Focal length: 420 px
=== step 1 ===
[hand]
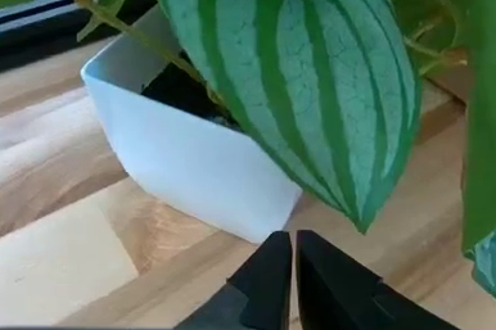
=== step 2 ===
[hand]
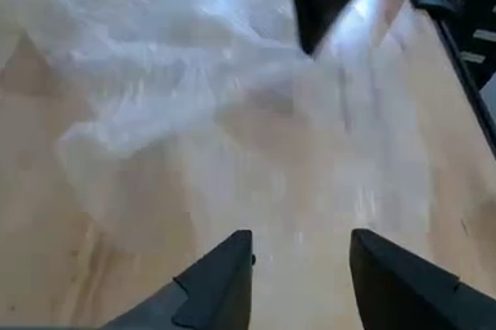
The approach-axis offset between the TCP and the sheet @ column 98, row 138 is 7 in.
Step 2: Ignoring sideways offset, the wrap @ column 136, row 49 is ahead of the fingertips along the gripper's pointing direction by 11 in.
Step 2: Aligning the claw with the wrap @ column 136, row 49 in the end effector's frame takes 4 in to the left and 2 in up.
